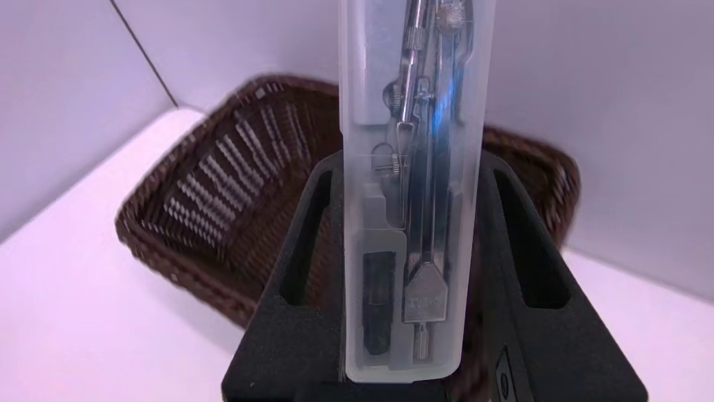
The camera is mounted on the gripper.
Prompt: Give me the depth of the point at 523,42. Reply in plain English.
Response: Seen from the camera, the point at 523,42 lies at a depth of 10.0 inches.

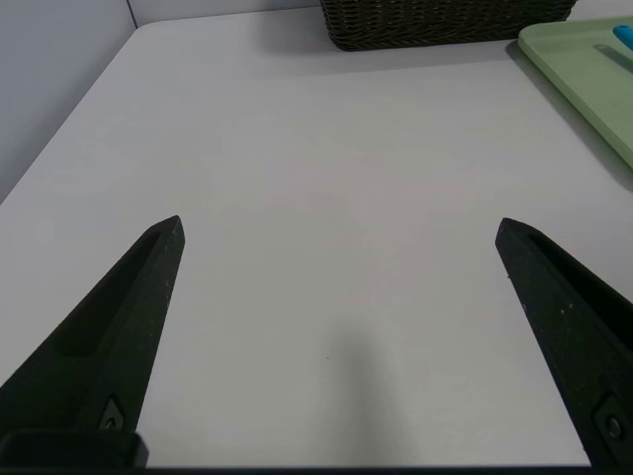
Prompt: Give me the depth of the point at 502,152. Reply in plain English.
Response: Seen from the camera, the point at 502,152 lies at a depth of 11.8 inches.

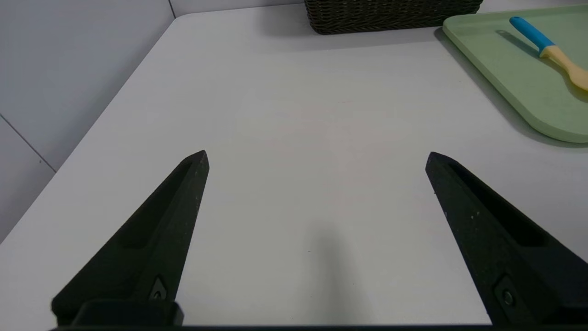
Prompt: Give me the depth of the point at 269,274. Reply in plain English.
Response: Seen from the camera, the point at 269,274 lies at a depth of 7.4 inches.

